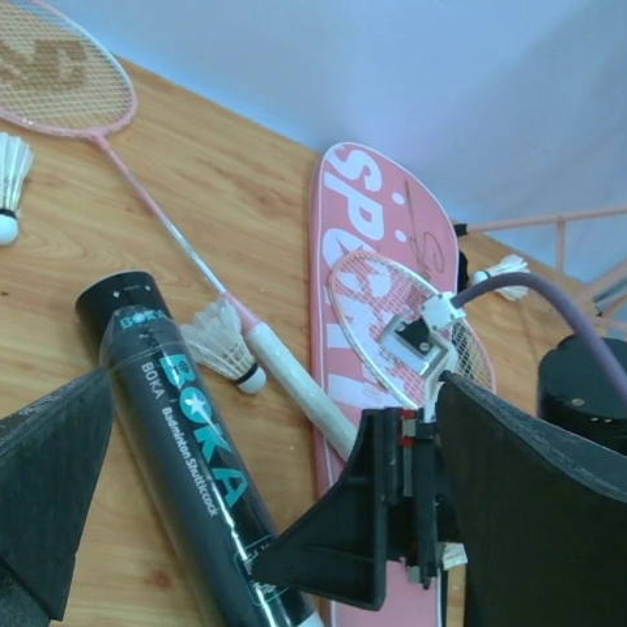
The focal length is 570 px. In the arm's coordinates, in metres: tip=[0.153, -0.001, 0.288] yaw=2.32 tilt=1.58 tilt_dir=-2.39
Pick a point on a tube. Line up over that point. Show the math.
Tube: pixel (221, 529)
Spot straight below the gripper: (47, 608)
Gap right in the picture ≈ 0.085 m
Gap up in the picture ≈ 0.044 m
Picture right, in the arm's axes = (cos(yaw), sin(yaw)) = (cos(2.32), sin(2.32)) = (-0.681, 0.732)
Picture up, in the arm's axes = (-sin(yaw), cos(yaw)) = (-0.732, -0.681)
Move = gap right · picture right + gap up · picture up = 0.085 · (-0.681, 0.732) + 0.044 · (-0.732, -0.681) = (-0.090, 0.032) m
Target = tip + move = (0.153, -0.001) + (-0.090, 0.032) = (0.063, 0.031) m
Length of the move = √((-0.090)² + 0.032²) = 0.096 m
Lined up to begin with (within 0.02 m)? 0.096 ≥ 0.02, so no
